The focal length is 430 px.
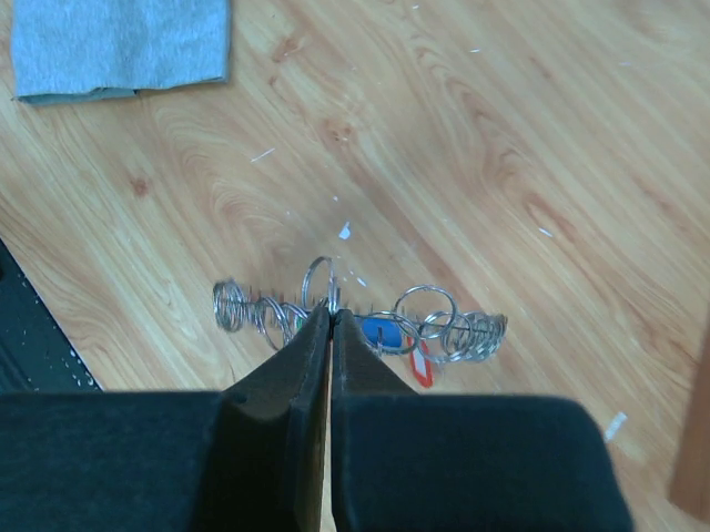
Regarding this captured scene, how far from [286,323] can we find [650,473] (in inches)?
11.62

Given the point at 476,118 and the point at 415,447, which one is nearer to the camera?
the point at 415,447

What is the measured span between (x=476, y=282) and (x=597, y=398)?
127 mm

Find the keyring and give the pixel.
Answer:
[334, 303]

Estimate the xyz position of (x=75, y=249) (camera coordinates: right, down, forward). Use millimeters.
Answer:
(-224, -11, 348)

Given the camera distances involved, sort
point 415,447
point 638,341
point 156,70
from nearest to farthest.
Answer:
point 415,447, point 638,341, point 156,70

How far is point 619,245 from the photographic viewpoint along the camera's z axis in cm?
34.2

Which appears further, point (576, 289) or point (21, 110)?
point (21, 110)

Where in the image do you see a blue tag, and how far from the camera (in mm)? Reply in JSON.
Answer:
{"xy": [383, 330], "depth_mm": 326}

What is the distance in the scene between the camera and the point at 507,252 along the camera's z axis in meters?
0.342

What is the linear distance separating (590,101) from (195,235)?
345 mm

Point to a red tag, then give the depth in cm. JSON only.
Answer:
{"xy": [421, 359], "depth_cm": 33.1}

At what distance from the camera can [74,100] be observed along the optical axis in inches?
14.27

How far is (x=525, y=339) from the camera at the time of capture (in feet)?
1.093

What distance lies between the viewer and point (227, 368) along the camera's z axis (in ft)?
1.094

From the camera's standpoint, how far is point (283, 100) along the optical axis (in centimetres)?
36.2

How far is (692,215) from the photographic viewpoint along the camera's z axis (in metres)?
0.344

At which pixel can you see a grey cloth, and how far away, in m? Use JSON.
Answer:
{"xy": [123, 45], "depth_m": 0.344}

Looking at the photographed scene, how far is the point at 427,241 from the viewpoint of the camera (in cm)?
34.4

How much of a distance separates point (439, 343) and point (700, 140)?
0.900ft

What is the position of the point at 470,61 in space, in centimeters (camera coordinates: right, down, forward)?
(10.1, -17.1, 36.4)
